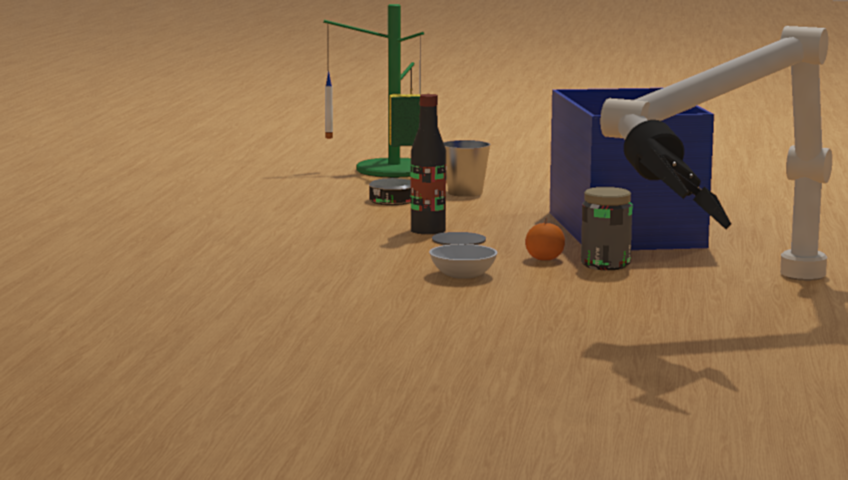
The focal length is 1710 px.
- Of the jar at (606, 229) and the can at (390, 191), is the latter farther from the camera? True or false?
- true
- For this image, is the camera closer to the bowl at (463, 259) or not, when compared with the spot at pixel (99, 413)? True or false?
- false
- Depth check: is the spot at pixel (29, 378) in front of the bottle at (428, 172) from the camera's point of view? True or false?
- true
- Now determine: the spot at pixel (518, 42) or the spot at pixel (607, 224), which is farther from the camera? Answer in a sentence.
- Between the spot at pixel (518, 42) and the spot at pixel (607, 224), the more distant from the lens is the spot at pixel (518, 42).
- Is the spot at pixel (129, 18) nearer than 10 m to the camera or not? True or false?
- true
